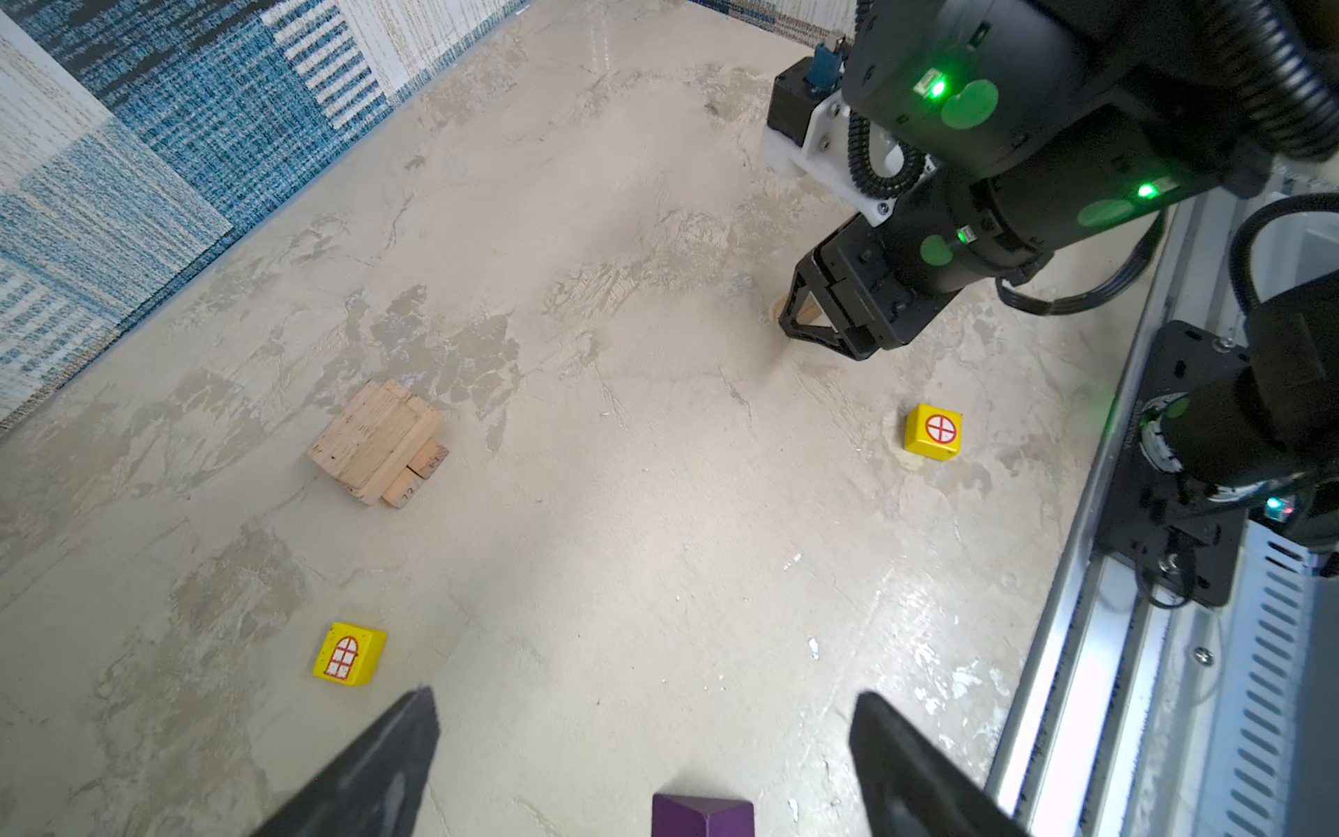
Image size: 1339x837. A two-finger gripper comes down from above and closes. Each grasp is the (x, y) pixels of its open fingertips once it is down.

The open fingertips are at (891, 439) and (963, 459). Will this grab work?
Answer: Yes

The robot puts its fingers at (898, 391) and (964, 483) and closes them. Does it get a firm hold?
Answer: Yes

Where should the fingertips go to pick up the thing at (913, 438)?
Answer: [[891, 425], [964, 446]]

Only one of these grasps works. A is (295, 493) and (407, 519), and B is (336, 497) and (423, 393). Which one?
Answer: B

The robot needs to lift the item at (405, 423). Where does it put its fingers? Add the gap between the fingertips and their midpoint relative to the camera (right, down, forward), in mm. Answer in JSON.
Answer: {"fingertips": [[340, 502], [423, 389]], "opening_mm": 89, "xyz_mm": [-184, 26, 334]}

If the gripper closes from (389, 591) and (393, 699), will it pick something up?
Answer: No

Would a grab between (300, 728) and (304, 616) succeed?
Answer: No

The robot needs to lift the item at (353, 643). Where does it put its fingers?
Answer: [[340, 603], [368, 712]]

